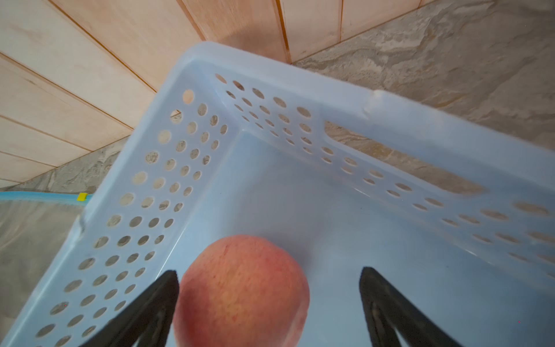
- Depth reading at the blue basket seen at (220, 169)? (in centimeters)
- 18 centimeters.
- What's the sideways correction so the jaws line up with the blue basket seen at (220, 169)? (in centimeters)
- Left 4 centimeters.
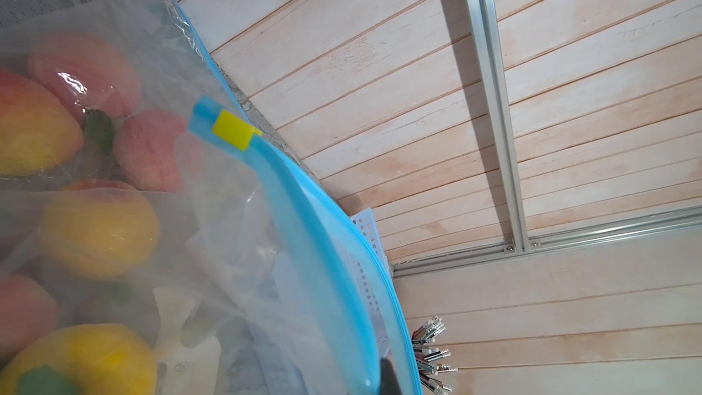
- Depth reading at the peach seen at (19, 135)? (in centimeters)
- 20 centimeters.
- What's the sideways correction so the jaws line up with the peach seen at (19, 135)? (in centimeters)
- Left 24 centimeters.
